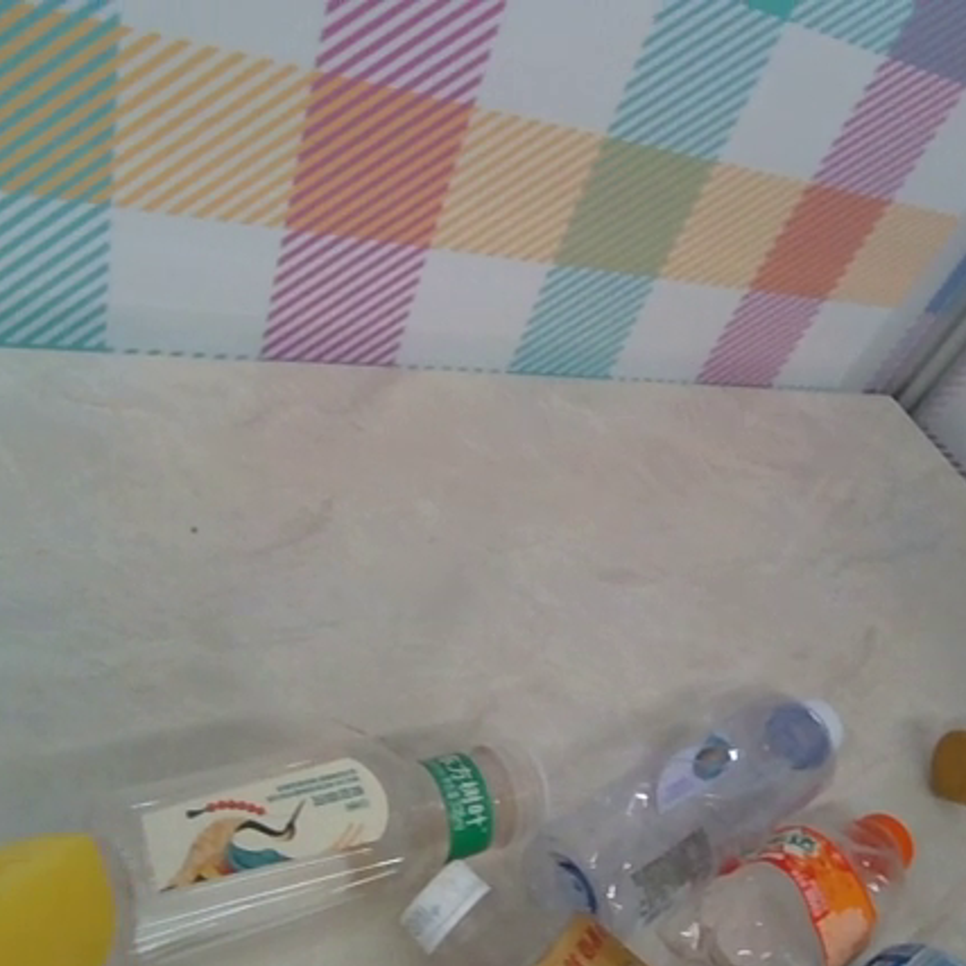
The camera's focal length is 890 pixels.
Query: Holding the blue-capped bottle at 752,759 still, which way must the gripper be shifted, right or left as the camera sees it, to end up at the blue-capped bottle at 752,759?
Result: right
Query: Which side edge of the frame is the blue-capped bottle at 752,759 closest to: left or right?
Result: right
